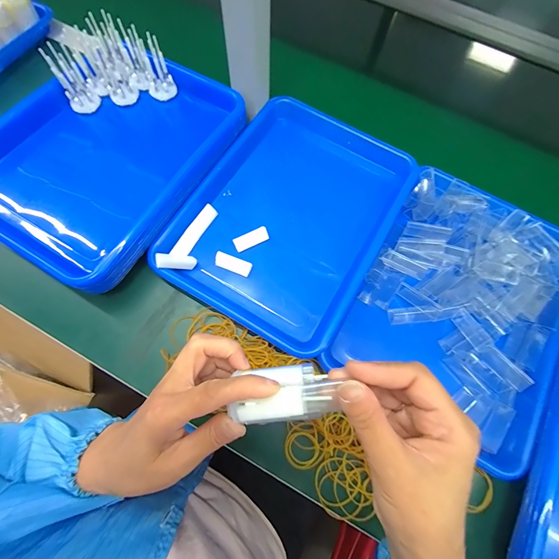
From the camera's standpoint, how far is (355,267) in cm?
37.3

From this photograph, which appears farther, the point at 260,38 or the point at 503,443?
the point at 260,38

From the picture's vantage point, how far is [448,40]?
3.269 feet

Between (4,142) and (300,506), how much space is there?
68.2cm

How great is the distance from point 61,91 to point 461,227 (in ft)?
1.91

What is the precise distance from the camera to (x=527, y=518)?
0.28m

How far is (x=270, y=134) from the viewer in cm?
45.1

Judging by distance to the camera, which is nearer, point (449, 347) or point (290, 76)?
point (449, 347)

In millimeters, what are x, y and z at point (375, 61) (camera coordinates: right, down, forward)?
(349, -796, 1067)

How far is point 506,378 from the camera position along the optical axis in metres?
0.34

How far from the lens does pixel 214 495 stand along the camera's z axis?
39.1 centimetres

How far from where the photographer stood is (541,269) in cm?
37.0

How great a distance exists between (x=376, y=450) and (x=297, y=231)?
30.3cm

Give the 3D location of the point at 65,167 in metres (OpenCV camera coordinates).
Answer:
(-0.325, -0.170, 0.443)

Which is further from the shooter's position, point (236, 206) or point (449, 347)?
point (236, 206)

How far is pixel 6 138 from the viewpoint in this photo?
0.38 m

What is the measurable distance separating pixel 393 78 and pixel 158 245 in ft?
3.82

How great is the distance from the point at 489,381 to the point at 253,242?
1.108 feet

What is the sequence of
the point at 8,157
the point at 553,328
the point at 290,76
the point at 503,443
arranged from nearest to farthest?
the point at 503,443, the point at 553,328, the point at 8,157, the point at 290,76

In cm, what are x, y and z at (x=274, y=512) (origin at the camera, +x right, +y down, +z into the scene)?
(-0.8, 37.8, 47.3)

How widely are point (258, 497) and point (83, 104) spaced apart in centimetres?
65.7

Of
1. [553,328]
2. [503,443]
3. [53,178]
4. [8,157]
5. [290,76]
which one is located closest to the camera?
[503,443]

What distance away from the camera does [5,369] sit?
495 mm
